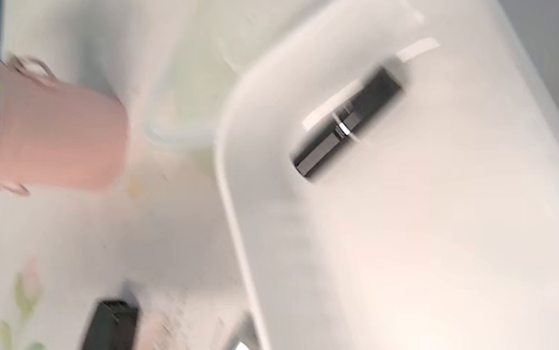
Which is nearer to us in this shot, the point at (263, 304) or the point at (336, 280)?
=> the point at (263, 304)
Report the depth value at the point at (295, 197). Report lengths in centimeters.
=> 32.8 cm
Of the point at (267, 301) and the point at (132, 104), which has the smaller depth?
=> the point at (267, 301)
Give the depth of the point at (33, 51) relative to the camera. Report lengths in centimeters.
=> 56.9 cm
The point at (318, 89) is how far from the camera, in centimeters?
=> 30.9 cm
